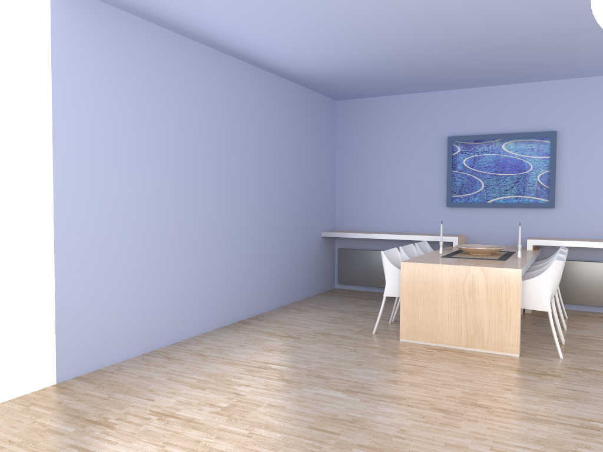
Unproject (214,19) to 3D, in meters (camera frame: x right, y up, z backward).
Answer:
(-0.69, 1.64, -4.15)

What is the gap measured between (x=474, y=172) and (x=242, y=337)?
143 inches

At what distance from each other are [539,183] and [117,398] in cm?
517

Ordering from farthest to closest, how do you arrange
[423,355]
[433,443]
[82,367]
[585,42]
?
[585,42] → [423,355] → [82,367] → [433,443]

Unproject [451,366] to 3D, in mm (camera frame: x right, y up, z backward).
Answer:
(1141, -1074, -3975)

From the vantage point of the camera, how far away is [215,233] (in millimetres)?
5065

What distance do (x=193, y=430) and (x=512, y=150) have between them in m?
5.10

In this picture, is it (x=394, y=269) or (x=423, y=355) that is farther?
(x=394, y=269)

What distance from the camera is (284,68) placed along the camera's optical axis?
5.67m

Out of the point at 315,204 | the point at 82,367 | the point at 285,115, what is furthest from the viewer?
the point at 315,204

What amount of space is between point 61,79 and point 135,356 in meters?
2.16

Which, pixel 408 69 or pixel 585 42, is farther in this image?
pixel 408 69

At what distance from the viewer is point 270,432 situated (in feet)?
9.29

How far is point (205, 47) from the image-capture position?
485 centimetres

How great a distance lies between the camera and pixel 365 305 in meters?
6.35

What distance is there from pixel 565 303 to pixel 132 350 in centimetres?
490

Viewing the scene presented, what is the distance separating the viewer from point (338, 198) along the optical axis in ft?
24.6

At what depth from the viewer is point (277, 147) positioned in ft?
19.8

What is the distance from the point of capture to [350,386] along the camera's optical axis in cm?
353

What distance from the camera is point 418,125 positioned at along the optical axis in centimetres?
691

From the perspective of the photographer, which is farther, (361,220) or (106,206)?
(361,220)

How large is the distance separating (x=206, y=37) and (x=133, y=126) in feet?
3.72

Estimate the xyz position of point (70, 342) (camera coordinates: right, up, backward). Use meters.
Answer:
(-1.61, -0.81, -3.64)
